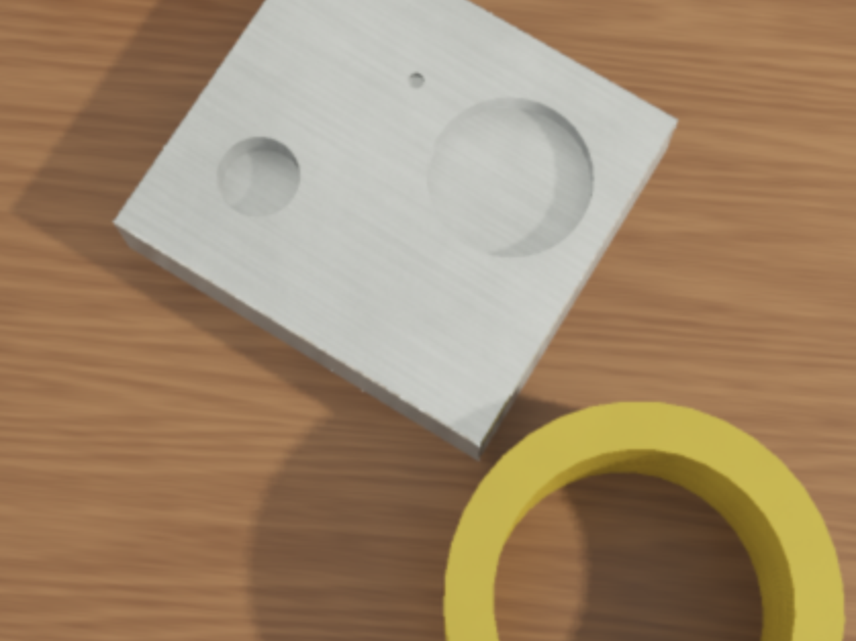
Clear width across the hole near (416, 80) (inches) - 0.2 in
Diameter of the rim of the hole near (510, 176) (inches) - 1.8 in
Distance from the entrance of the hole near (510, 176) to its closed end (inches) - 0.4 in
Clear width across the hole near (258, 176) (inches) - 0.9 in
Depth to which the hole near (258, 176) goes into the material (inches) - 0.5 in
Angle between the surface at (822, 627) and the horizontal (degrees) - 0°
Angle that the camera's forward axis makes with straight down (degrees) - 12°
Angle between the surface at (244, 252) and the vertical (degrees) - 90°
